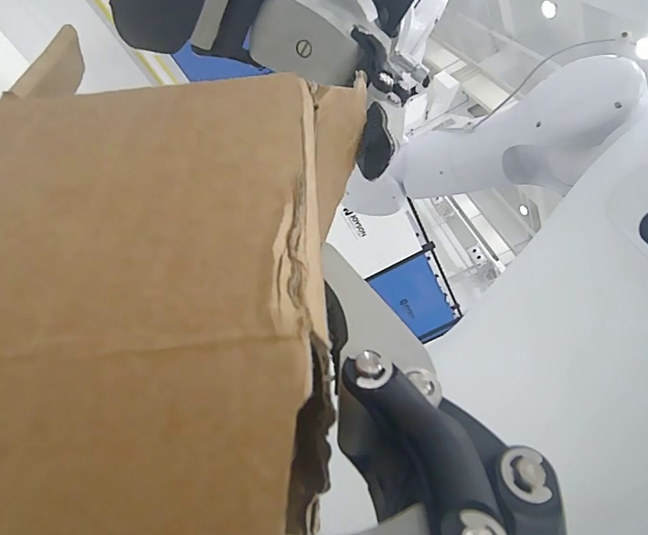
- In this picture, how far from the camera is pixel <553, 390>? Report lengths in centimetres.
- Around 28.7 cm.
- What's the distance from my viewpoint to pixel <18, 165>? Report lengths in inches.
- Around 3.2 in.
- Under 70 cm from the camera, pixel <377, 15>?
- Yes.
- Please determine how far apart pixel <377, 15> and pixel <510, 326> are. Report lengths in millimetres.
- Around 240 mm.
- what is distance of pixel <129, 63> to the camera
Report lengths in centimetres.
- Around 262.5 cm.
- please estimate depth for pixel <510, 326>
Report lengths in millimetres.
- Around 334 mm.
